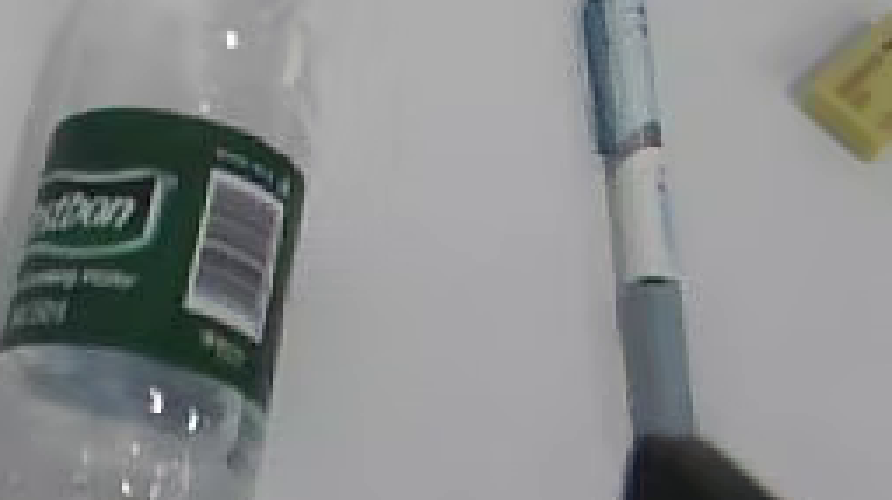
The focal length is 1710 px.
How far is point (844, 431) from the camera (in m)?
0.378
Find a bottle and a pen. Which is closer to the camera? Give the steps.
Bottle: at (117, 407), depth: about 33.5 cm
Pen: at (613, 19), depth: about 41.9 cm
Depths: 33.5 < 41.9
Answer: bottle
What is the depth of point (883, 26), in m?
0.415
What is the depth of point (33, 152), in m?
0.415
